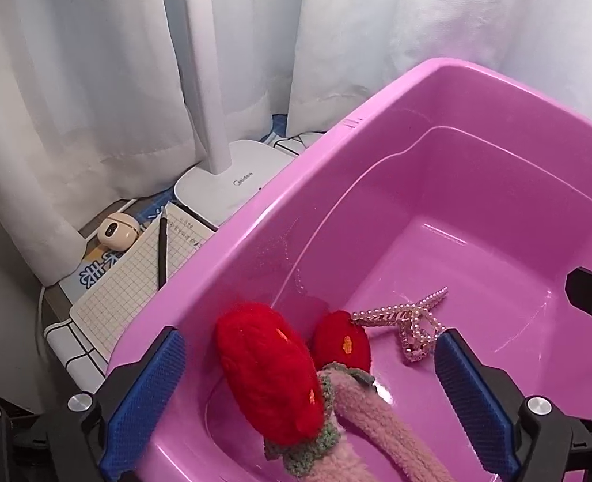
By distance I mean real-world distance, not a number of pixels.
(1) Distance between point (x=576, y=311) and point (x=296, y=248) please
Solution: Just about 27.8 centimeters.
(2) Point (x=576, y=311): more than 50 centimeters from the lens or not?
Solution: no
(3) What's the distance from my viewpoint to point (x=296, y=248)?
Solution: It's roughly 18.5 centimeters from the lens.
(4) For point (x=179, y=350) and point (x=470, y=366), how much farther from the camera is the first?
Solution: Point (x=179, y=350) is 2.7 centimeters farther back.
